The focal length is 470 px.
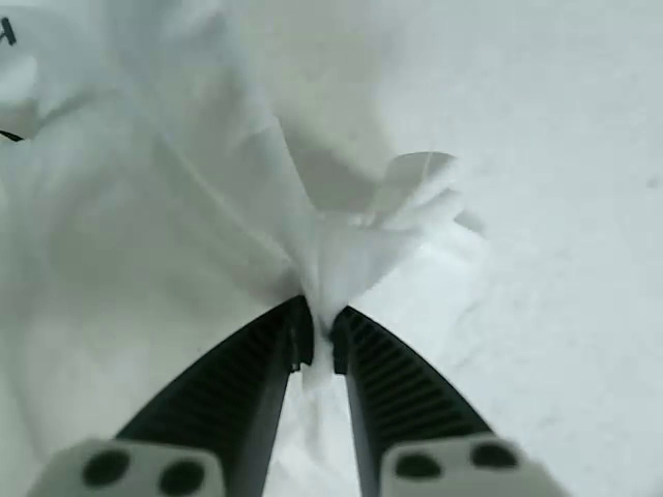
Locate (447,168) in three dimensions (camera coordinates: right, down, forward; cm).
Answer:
(4.2, -3.2, 18.6)

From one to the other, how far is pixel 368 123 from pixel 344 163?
0.018 m

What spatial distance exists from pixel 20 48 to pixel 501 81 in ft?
0.556

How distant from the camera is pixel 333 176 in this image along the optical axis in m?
0.186

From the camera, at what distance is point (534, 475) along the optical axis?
0.197ft

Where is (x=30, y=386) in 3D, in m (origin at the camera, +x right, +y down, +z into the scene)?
(-0.107, 0.047, 0.160)

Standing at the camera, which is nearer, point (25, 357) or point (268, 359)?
point (268, 359)

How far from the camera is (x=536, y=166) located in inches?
7.71

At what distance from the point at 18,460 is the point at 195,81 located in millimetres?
177

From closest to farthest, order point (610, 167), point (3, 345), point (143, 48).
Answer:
point (143, 48) < point (3, 345) < point (610, 167)

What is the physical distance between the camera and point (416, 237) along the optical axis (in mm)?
155

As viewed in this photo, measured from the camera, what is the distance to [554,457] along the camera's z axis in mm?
226

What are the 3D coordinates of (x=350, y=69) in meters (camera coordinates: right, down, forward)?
(0.003, -0.069, 0.180)

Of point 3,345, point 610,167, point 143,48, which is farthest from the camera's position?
point 610,167

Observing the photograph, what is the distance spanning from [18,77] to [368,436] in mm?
145

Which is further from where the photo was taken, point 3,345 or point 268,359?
point 3,345

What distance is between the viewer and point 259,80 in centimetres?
16.6

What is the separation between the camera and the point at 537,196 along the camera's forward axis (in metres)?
0.198

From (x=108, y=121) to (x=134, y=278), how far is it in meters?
0.051

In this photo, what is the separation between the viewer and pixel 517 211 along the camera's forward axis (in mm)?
199

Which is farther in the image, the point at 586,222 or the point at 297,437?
the point at 586,222

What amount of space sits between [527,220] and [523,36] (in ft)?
0.240

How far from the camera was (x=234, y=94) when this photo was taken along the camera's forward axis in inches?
5.67
